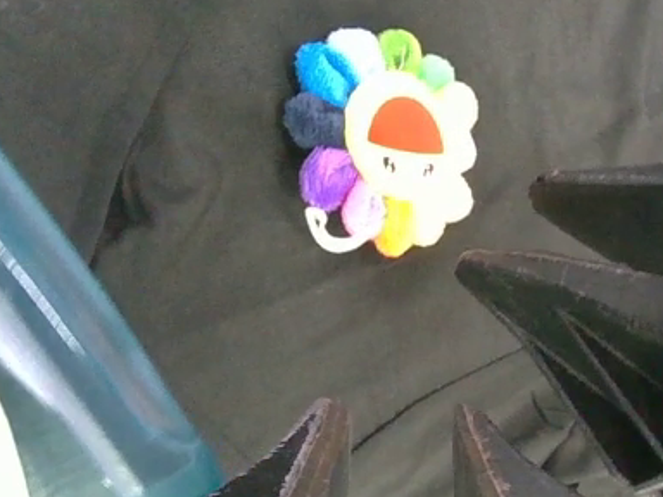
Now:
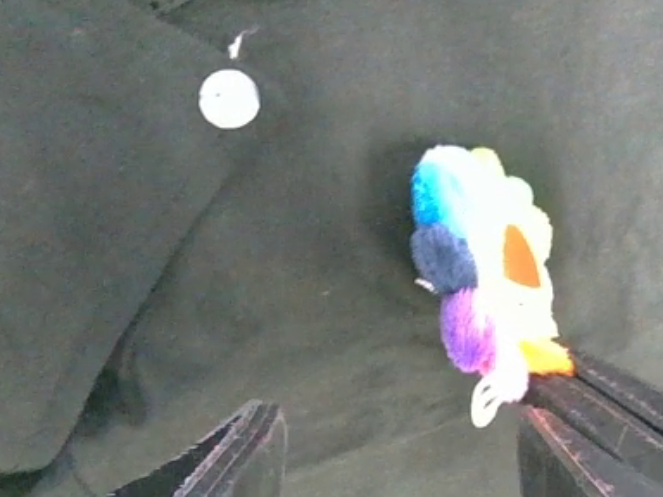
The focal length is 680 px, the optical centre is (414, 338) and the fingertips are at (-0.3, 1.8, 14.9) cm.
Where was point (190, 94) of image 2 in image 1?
out of view
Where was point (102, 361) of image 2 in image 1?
[115, 177]
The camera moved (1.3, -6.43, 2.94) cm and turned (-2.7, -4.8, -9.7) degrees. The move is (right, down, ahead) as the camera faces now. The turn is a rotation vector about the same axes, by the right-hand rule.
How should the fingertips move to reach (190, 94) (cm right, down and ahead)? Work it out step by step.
In image 1: out of view, so can't triangulate
Depth by eye ≈ 13.2 cm
Right of the camera = (x − centre x) × depth / focal length = (190 − 414) × 13.2 / 680 = -4.3 cm
Down from the camera = (y − centre y) × depth / focal length = (94 − 338) × 13.2 / 680 = -4.7 cm
From the fingertips = (right, down, depth) − fingertips = (-4.3, -4.7, 13.2) − (-0.3, 1.8, 14.9) = (-4.0, -6.5, -1.7) cm
Between the fingers? no
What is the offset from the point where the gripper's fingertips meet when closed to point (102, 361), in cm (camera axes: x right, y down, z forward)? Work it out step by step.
In image 1: (115, 177)
Lens distortion: small
Without the rotation = (115, 177) rotated by (2.7, 4.8, 9.7) degrees = (210, 106)
Parallax in y = 106 − 361 = -255 px
Pixels from centre = 106 − 338 = -232 px
Depth = (focal length × move down − pixels from centre × move ahead) / parallax = (680 × (-6.43) − (-232) × 2.94) / (-255) = (-4372.4 − (-682.08)) / (-255) = -3690.32 / (-255) = 14.5 cm
Right of the camera = (x − centre x) × depth / focal length = (102 − 414) × 14.5 / 680 = -6.7 cm
Down from the camera = (y − centre y) × depth / focal length = (361 − 338) × 14.5 / 680 = 0.5 cm
From the fingertips = (right, down, depth) − fingertips = (-6.7, 0.5, 14.5) − (-0.3, 1.8, 14.9) = (-6.4, -1.3, -0.4) cm
Between the fingers? no
